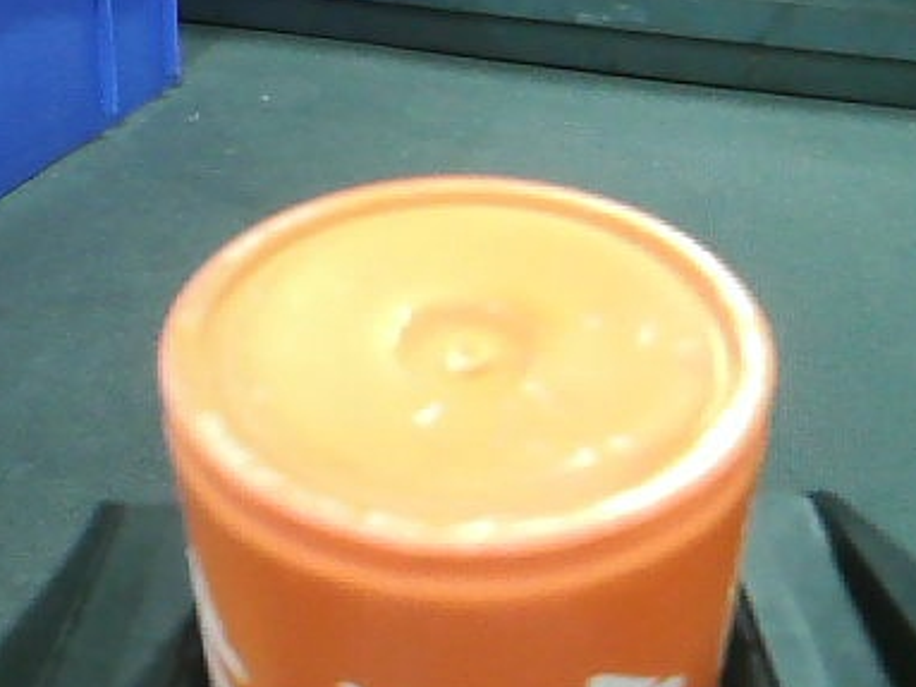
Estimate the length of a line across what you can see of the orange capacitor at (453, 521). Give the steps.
True span ≈ 3.8 cm
Opposite edges: (185, 521), (747, 521)
Apparent span = 747 - 185 = 562 px
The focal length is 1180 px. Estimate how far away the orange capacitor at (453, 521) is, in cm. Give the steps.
Depth = focal length × true span / apparent span = 1180 × 3.8 / 562 = 8.0 cm
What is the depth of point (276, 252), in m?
0.090
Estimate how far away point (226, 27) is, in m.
1.110
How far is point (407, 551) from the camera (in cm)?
7.0
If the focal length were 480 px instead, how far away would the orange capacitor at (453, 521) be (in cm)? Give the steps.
Depth = focal length × true span / apparent span = 480 × 3.8 / 562 = 3.2 cm
